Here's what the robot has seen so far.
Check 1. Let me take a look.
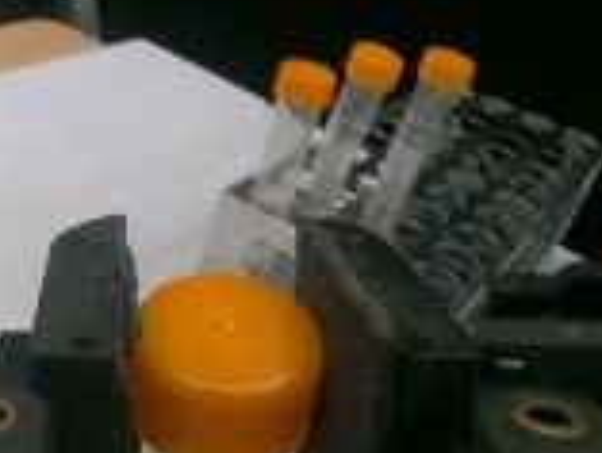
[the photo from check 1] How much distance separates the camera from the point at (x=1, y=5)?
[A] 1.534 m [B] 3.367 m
A

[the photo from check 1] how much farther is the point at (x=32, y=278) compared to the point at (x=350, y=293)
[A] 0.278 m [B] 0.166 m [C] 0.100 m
A

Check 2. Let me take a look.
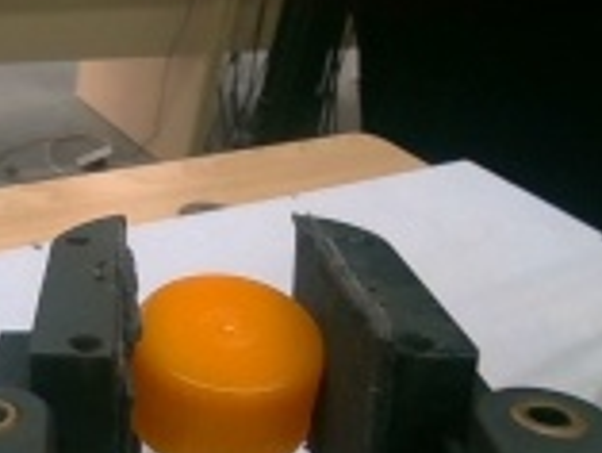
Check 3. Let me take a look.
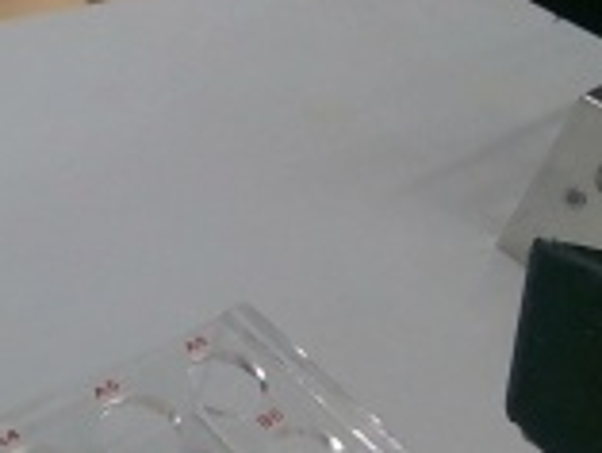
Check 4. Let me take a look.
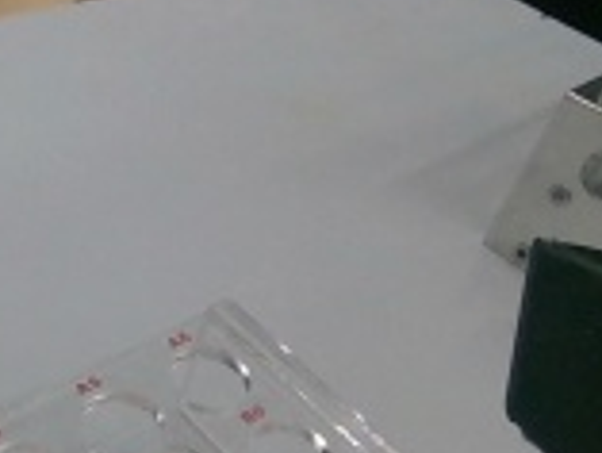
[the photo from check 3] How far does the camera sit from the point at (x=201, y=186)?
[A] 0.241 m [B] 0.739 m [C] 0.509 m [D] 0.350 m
D

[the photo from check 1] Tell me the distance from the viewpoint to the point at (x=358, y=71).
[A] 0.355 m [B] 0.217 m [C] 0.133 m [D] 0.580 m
A

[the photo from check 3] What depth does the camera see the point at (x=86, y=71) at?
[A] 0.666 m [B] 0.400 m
B

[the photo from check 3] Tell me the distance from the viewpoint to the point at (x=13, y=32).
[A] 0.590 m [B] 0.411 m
B

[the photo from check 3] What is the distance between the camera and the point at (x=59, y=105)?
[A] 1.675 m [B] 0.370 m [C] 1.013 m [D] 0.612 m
B

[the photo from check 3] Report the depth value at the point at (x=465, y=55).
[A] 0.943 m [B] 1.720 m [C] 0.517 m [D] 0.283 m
C

